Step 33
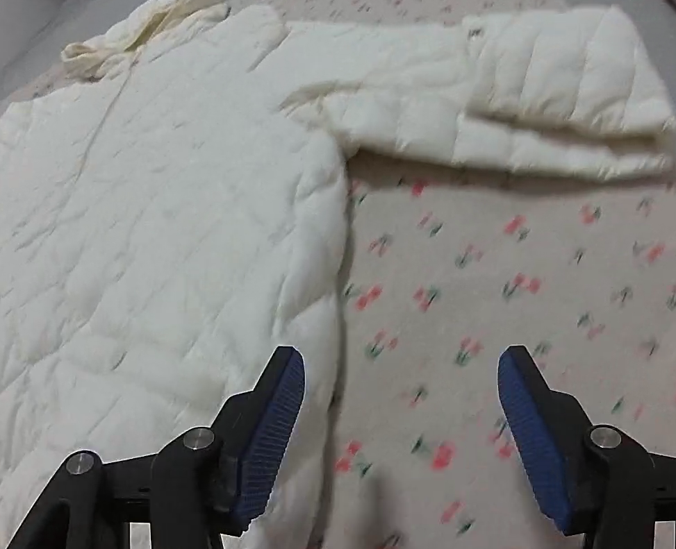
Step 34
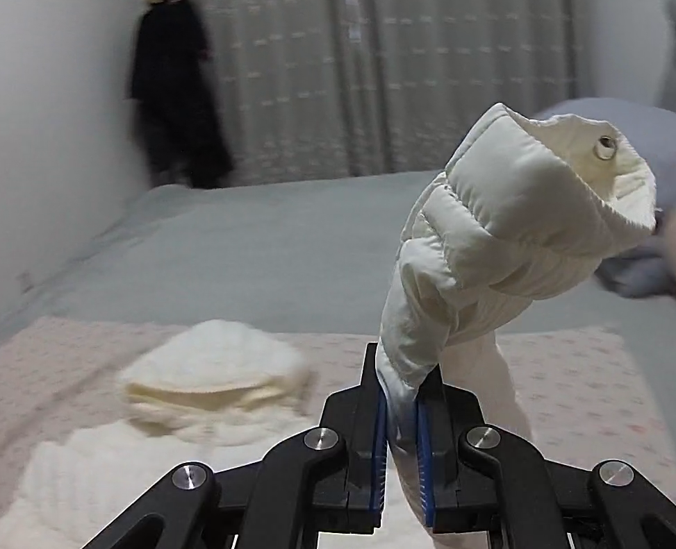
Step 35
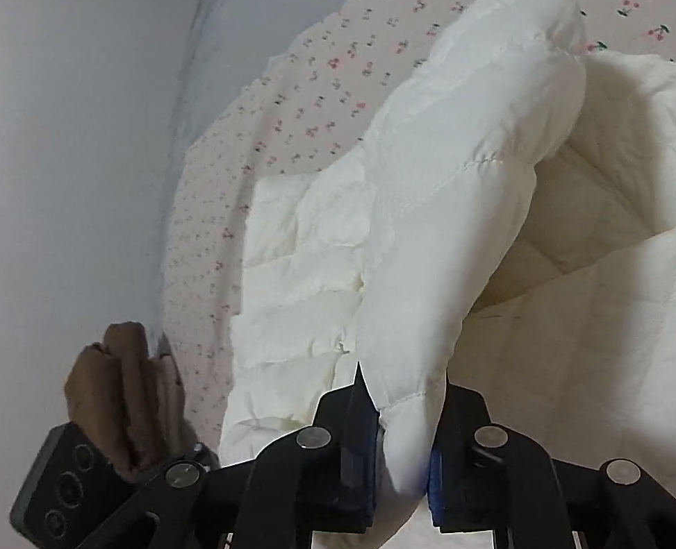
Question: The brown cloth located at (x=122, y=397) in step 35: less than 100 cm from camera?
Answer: yes

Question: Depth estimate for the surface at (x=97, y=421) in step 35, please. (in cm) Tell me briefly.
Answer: The depth of the surface at (x=97, y=421) in step 35 is 57.9 cm.

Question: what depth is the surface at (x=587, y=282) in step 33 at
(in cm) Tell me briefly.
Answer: The range from the camera to the surface at (x=587, y=282) in step 33 is 19.3 cm.

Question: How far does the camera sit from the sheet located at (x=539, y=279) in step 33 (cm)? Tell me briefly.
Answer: In camera coordinates, the sheet located at (x=539, y=279) in step 33 has a depth of 20.3 cm.

